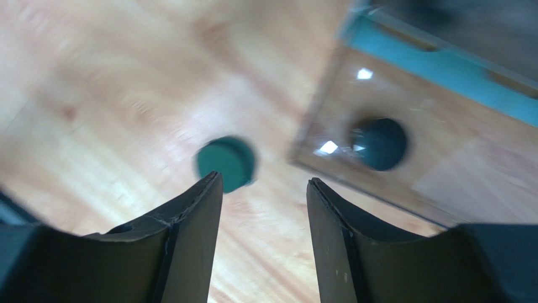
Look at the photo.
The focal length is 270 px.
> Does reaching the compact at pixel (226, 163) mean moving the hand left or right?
Left
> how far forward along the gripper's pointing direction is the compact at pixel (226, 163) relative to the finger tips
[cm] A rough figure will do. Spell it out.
Seven centimetres
